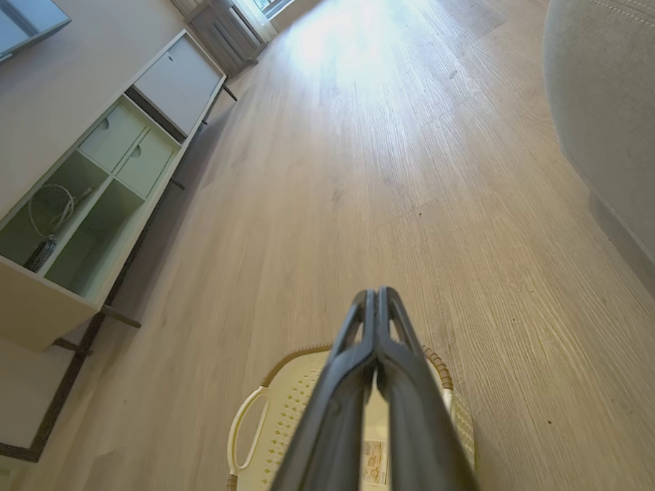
Operator: Checking: how far is the low cabinet at column 96, row 192 from my camera right now? No need to be exact. Tell me briefly.
Robot: About 1.4 meters from the camera.
Operator: depth from camera for the spot at pixel column 176, row 227
No need to be exact. Tell me briefly.
Robot: Depth: 1.8 meters.
Operator: between the spot at pixel column 79, row 310 and the spot at pixel column 467, row 200 which is further from camera
Answer in a sentence.
Robot: That would be the spot at pixel column 79, row 310.
Operator: distance camera the spot at pixel column 338, row 189
No need to be exact. Answer in a sentence.
Robot: The camera is 1.1 meters from the spot at pixel column 338, row 189.
Operator: I want to know how far the spot at pixel column 453, row 30 is from the camera. No need to be exact. Tell me briefly.
Robot: Roughly 1.2 meters.
Operator: How far does the camera sit from the spot at pixel column 601, row 182? No need to be exact. Answer in a sentence.
Robot: The spot at pixel column 601, row 182 sits about 0.3 meters away.
Operator: How far is the spot at pixel column 216, row 155 from me, looking through this camera? No need to be exact. Answer in a sentence.
Robot: Its depth is about 2.1 meters.
Operator: How far apart, point to point, are the spot at pixel column 79, row 310 and the low cabinet at column 96, row 192? No need to be exact. Tell me briefly.
Robot: Best guess: 0.5 meters.
